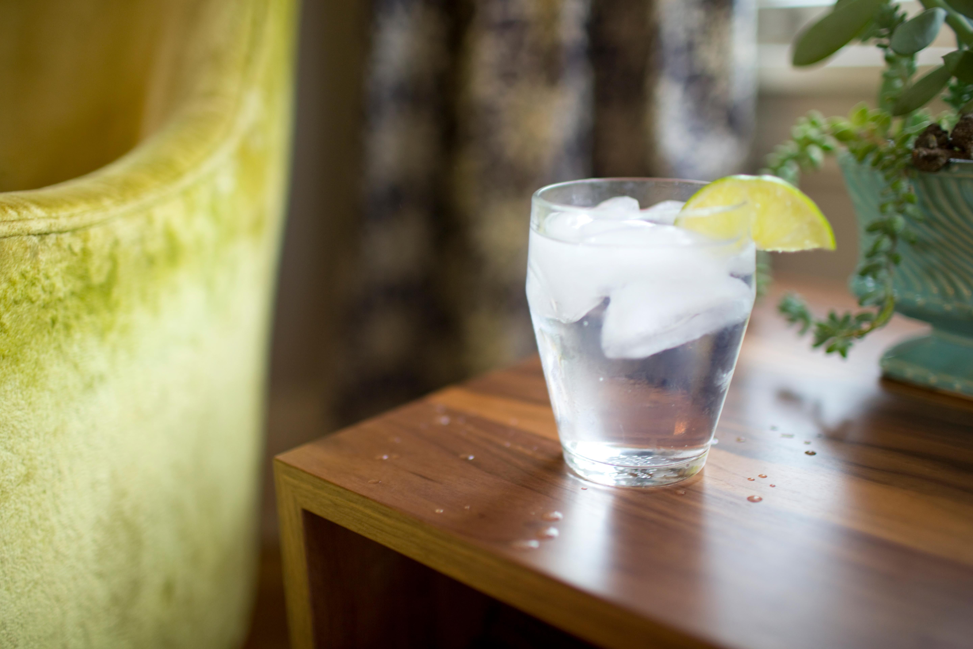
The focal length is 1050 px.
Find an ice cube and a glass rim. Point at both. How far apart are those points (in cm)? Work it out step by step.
Ice cube: at (671, 312), depth ≈ 33.1 cm
Glass rim: at (567, 207), depth ≈ 34.7 cm
Offset in the image plane ≈ 4.7 cm
Depth offset = 34.7 - 33.1 = 1.6 cm
Straight-line distance = √(offset in the image plane² + depth offset²) = √(4.7² + 1.6²) = 5.0 cm
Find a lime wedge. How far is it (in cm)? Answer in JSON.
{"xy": [763, 210], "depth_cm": 35.6}
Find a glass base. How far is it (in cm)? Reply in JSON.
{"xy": [633, 472], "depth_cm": 35.8}
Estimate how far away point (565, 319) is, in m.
0.344
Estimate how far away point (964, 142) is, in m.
0.393
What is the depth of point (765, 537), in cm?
33.0
